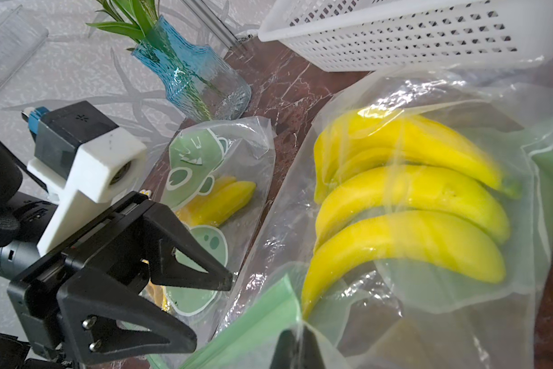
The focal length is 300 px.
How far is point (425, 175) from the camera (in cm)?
20.6
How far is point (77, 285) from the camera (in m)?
0.174
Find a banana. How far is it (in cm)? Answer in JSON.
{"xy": [426, 188], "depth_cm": 20.3}
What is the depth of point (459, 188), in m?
0.191
